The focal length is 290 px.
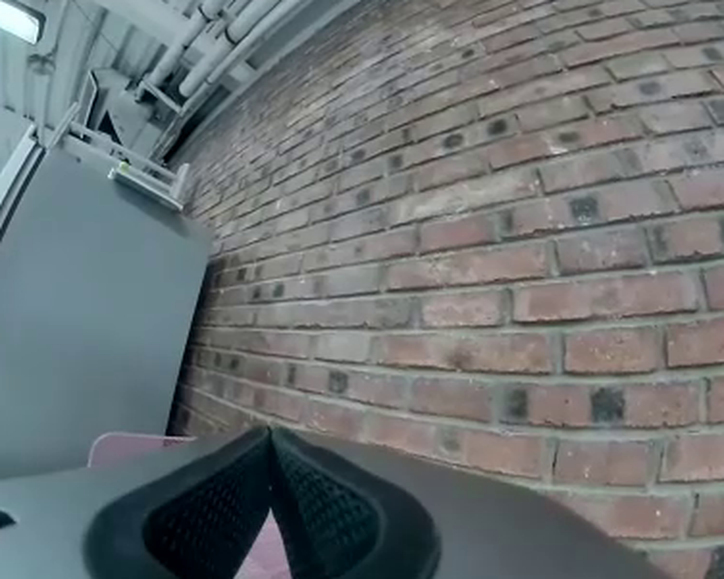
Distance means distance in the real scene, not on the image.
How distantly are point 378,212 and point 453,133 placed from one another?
0.651 feet

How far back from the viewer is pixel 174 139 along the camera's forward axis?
5.109 feet

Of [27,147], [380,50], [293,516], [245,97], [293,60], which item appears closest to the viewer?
[293,516]

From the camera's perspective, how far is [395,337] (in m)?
0.44

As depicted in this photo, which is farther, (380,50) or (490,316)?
(380,50)

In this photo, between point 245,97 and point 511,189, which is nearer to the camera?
point 511,189

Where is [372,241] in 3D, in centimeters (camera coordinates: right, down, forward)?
(2.0, -8.5, 52.2)

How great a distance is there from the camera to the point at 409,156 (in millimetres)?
538

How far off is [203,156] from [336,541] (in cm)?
164.3

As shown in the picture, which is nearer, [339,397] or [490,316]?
[490,316]

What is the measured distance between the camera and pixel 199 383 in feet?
2.16

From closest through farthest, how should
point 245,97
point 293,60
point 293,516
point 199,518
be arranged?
point 199,518
point 293,516
point 293,60
point 245,97

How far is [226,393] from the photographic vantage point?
593 millimetres

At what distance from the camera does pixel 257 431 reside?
9.7 centimetres

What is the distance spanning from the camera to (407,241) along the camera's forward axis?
0.48m

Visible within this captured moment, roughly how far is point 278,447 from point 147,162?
4.756 feet

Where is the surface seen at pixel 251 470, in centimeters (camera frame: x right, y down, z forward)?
(-3.4, 6.3, 8.5)

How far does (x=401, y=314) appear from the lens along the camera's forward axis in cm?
45.1

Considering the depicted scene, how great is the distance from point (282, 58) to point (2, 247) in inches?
54.91

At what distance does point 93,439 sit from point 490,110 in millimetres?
1020

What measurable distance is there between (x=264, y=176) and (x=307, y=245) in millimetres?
367

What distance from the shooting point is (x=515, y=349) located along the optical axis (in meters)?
0.36

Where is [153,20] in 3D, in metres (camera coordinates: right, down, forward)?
(-0.978, -1.467, 0.912)
